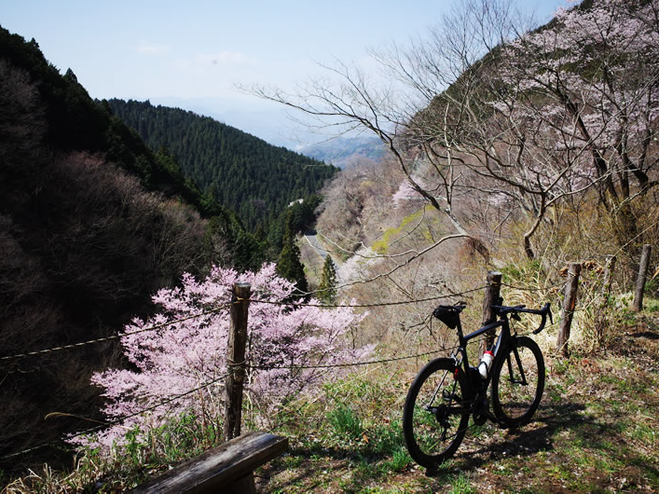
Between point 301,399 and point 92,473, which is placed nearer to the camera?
point 92,473

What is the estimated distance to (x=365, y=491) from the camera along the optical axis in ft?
8.63

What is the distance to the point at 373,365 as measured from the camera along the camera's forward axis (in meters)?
7.69

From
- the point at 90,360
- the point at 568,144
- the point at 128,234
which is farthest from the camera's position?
the point at 128,234

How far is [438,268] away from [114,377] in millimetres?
10890

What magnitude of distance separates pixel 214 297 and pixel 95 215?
15580mm

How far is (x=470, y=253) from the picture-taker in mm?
14741

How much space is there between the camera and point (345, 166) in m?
57.7

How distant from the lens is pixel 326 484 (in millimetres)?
2819

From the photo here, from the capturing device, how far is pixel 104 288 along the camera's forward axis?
65.1ft

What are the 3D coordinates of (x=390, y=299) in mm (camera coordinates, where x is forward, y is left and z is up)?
(15207, -2197, -1914)

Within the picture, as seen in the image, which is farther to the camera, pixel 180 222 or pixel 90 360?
pixel 180 222

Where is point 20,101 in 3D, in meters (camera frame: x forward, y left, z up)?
(21.54, 16.19, 7.63)

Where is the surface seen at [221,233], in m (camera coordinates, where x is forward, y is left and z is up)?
(28.16, 7.35, 0.92)

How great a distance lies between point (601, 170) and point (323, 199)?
48602 millimetres

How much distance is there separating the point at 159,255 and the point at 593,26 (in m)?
23.4

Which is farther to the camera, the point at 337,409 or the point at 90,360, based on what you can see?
the point at 90,360

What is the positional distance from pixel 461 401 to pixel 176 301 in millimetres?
8079

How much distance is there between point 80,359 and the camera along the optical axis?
14852 millimetres

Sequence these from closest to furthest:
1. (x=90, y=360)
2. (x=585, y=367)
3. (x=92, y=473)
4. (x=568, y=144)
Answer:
(x=92, y=473), (x=585, y=367), (x=568, y=144), (x=90, y=360)

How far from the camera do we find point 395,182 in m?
26.2

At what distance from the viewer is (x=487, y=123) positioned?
9.42 metres

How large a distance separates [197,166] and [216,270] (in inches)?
2619
